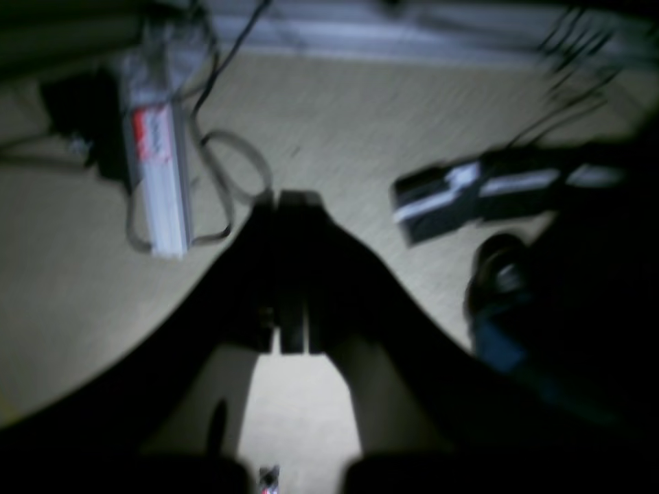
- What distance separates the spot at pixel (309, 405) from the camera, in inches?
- 43.2 inches, roughly.
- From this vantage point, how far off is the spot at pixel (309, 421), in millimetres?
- Its depth is about 1133 millimetres.
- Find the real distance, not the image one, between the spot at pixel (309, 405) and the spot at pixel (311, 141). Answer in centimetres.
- roughly 77.6 centimetres
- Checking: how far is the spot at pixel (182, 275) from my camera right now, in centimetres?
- Somewhere near 84.8 centimetres.
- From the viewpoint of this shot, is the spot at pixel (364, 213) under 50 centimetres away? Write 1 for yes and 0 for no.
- 0
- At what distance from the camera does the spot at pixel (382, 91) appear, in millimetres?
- Roughly 645 millimetres.
